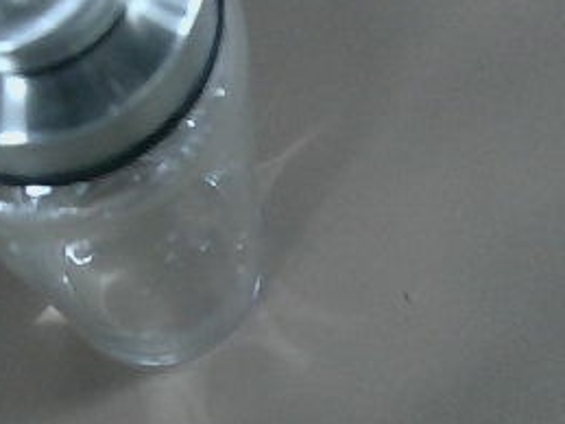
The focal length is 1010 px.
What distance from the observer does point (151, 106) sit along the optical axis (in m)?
0.138

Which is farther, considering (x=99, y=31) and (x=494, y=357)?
(x=494, y=357)

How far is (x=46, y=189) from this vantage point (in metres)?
0.147

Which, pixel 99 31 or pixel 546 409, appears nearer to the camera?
pixel 99 31

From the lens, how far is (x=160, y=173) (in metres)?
0.153

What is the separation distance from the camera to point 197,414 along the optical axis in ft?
0.920

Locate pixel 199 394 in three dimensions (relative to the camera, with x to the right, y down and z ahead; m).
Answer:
(-0.023, 0.052, 0.282)

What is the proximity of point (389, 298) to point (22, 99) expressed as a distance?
0.569 ft

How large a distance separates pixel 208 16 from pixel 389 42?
0.590ft

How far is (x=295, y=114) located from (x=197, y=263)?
0.352 ft

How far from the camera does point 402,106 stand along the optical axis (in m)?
0.307

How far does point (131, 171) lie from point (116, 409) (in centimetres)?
15.0

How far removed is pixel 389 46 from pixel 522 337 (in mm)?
96

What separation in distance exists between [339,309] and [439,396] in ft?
0.123

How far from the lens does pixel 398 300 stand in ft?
0.948

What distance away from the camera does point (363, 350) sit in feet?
0.934

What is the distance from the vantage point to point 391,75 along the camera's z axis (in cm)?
31.0

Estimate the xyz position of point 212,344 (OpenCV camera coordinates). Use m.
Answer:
(-0.019, 0.037, 0.278)

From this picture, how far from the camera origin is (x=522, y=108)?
306 mm

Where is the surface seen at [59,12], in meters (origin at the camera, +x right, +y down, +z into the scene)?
(-0.028, -0.025, 0.128)
